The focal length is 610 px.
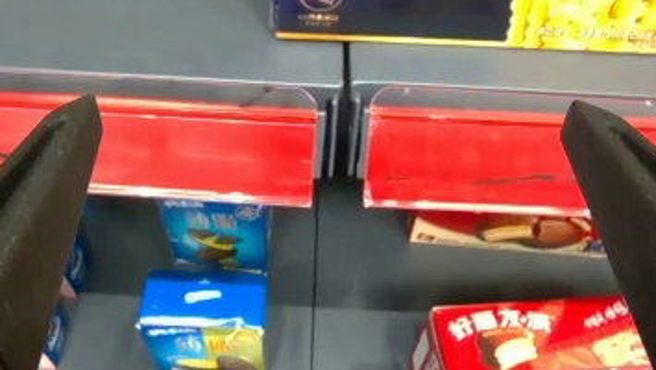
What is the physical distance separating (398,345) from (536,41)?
42.7cm

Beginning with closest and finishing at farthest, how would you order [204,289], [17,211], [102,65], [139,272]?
[17,211] → [102,65] → [204,289] → [139,272]

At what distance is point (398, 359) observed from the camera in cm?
60.1

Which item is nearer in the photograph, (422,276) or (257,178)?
(257,178)

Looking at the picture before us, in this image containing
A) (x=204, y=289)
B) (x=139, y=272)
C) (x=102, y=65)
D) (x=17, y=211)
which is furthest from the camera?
(x=139, y=272)

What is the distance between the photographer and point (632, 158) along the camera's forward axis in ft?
0.352

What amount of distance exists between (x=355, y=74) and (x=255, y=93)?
0.039 metres

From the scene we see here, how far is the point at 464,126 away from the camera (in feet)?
0.734

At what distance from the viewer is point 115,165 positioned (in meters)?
0.237

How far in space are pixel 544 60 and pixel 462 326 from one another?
1.042 feet

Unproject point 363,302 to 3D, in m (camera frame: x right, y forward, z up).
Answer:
(0.035, 0.630, -0.119)

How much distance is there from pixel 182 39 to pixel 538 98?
0.140 metres

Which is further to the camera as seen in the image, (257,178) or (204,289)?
(204,289)

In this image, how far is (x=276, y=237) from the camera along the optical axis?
0.662 meters

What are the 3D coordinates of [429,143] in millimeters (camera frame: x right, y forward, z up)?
(38, 227, 16)

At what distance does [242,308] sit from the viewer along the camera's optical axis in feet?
1.606

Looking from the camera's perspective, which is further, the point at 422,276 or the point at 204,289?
the point at 422,276

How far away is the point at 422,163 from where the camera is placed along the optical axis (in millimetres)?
231

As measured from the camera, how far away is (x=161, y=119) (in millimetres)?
229

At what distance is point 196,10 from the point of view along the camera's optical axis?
0.248 metres

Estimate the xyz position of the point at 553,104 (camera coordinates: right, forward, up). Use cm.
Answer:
(8.4, 22.9, 3.0)

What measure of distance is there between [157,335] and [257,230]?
0.128 metres

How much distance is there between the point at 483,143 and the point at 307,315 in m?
0.427
